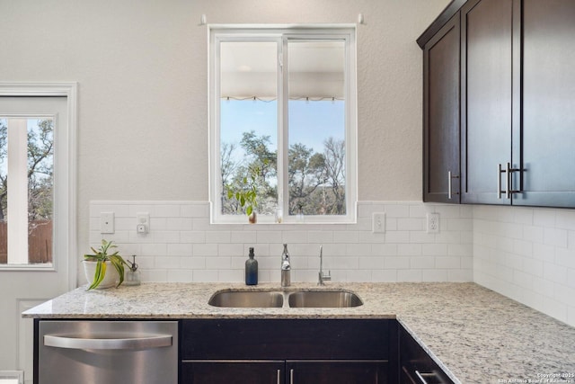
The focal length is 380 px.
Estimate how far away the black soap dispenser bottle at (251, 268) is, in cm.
225.2
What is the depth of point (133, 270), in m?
2.240
